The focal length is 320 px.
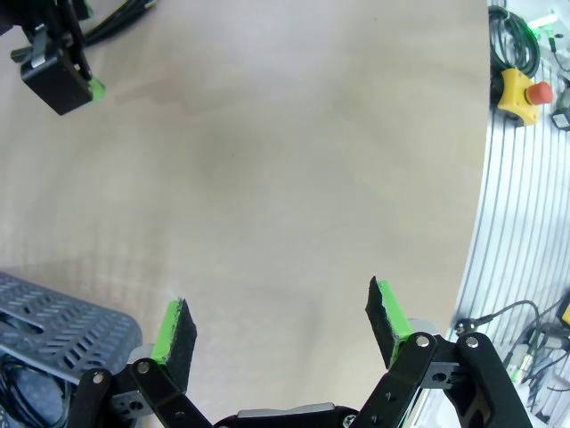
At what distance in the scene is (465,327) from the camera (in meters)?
0.45

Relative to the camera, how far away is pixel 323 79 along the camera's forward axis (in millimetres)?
268

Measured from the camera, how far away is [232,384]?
0.28 metres

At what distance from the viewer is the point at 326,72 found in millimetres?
268

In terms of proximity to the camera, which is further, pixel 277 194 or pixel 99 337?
pixel 277 194

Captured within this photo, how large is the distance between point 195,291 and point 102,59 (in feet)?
0.75

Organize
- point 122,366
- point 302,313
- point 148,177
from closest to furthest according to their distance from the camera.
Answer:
point 122,366 < point 148,177 < point 302,313

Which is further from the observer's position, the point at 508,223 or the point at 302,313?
the point at 508,223

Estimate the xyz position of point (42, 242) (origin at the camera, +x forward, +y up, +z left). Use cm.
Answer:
(24.5, -2.3, 23.3)

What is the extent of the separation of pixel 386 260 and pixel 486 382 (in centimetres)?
22.7

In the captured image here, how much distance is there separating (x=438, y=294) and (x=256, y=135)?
0.790ft

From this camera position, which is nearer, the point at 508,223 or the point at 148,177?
the point at 148,177

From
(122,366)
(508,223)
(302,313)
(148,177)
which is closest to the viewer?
(122,366)

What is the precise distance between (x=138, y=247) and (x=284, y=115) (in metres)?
0.17

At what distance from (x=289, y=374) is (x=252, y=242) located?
0.14 meters

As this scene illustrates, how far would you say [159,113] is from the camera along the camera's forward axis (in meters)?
0.25

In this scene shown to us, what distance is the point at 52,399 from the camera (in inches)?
9.94

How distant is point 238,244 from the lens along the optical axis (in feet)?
0.89

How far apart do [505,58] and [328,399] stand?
60.8cm

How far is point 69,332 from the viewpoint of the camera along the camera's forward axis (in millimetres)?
192

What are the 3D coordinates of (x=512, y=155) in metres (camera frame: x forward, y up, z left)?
(0.468, 0.112, -0.401)

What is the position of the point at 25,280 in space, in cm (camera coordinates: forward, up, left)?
(24.5, -6.2, 26.3)

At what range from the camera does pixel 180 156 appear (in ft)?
0.85
